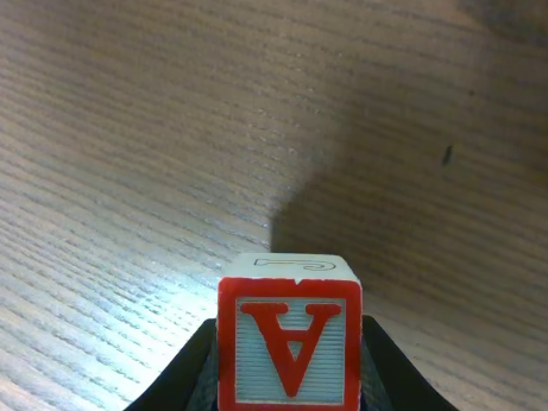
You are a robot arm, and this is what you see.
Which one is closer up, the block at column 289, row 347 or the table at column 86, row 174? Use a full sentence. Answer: Between the block at column 289, row 347 and the table at column 86, row 174, the one closer to the camera is the block.
